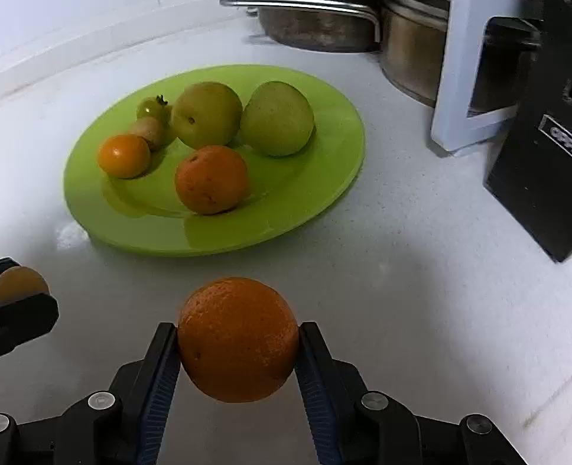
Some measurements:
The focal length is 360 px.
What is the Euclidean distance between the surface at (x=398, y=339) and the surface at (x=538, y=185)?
5.2 inches.

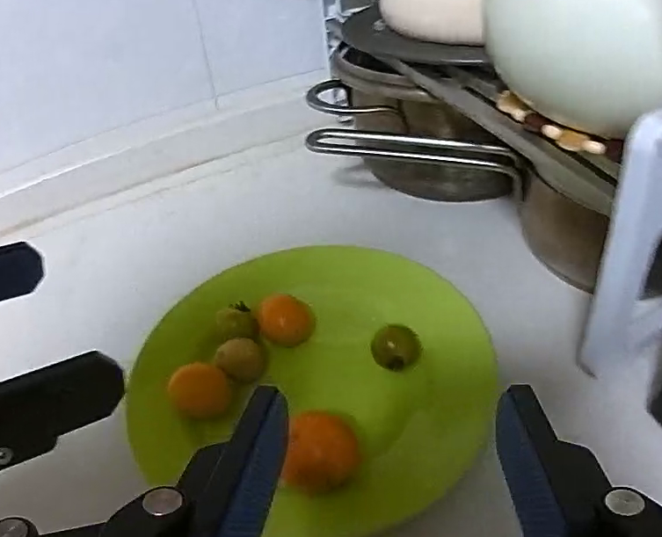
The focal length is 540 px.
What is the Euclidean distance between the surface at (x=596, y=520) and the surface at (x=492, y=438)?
8.7 inches.

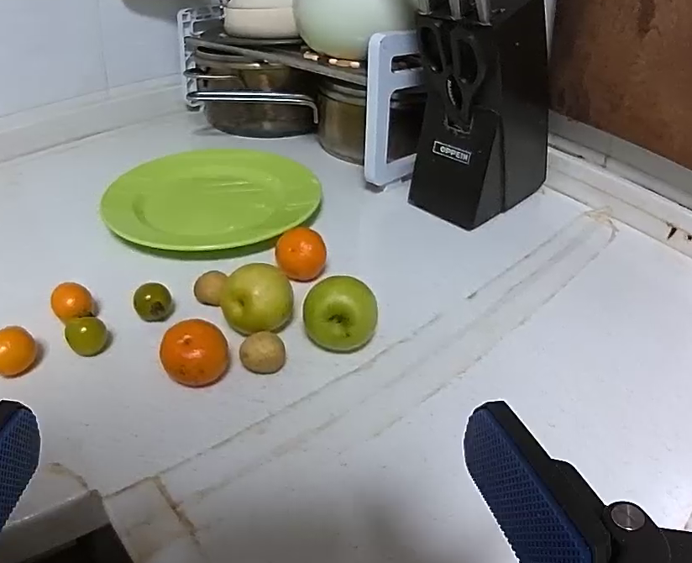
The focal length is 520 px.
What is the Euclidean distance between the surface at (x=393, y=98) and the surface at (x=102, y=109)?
17.4 inches.

